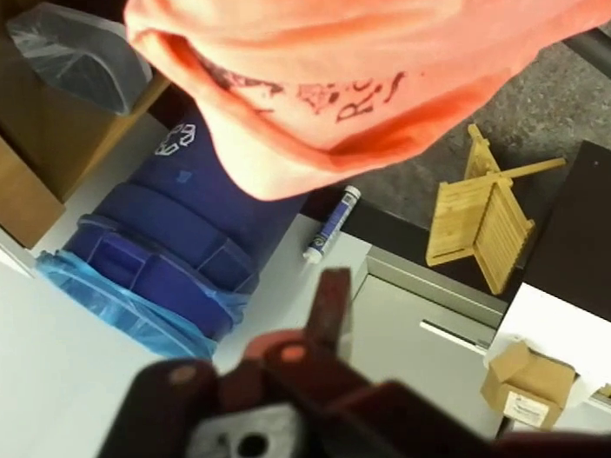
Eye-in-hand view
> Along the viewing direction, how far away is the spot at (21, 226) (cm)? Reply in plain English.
The distance between the lens and the spot at (21, 226) is 170.2 centimeters.
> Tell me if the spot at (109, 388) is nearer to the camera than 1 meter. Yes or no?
no
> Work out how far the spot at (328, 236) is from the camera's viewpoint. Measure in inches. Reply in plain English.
Measured from the camera, the spot at (328, 236) is 100.3 inches away.
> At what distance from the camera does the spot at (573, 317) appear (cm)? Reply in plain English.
The distance between the lens and the spot at (573, 317) is 137.3 centimeters.
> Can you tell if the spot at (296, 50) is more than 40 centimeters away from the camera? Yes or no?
no
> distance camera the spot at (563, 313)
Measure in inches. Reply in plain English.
The distance between the lens and the spot at (563, 313) is 54.5 inches.
